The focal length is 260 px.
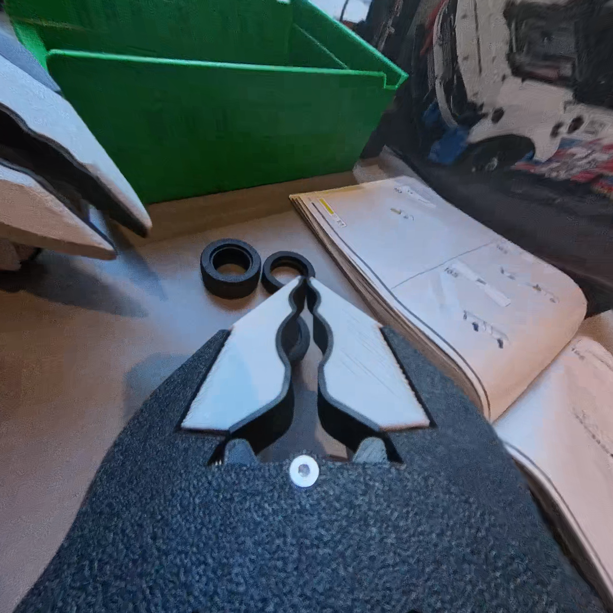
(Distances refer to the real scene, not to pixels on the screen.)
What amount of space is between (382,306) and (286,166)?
0.583 feet

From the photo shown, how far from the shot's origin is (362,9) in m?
0.518

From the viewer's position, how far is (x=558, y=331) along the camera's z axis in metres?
0.221

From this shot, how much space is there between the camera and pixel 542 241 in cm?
28.3

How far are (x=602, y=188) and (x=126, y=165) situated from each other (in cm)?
40.5

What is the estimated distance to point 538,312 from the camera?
0.715ft

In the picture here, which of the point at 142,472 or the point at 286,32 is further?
the point at 286,32

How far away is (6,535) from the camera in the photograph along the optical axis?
0.111 m

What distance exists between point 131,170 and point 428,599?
257mm

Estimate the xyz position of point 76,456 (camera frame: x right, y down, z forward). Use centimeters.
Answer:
(-11.6, 7.6, 12.9)

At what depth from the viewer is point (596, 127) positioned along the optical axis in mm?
227

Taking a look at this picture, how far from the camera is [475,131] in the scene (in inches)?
11.74

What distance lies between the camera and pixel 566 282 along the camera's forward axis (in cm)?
25.0

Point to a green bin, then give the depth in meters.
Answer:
(199,116), 0.183 meters

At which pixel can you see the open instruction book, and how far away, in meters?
[431,282], 0.221 meters

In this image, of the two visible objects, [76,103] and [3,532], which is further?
[76,103]

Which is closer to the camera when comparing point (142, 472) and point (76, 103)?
point (142, 472)

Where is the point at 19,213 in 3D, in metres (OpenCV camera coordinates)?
(-0.083, -0.027, 0.075)

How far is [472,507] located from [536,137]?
0.359 m
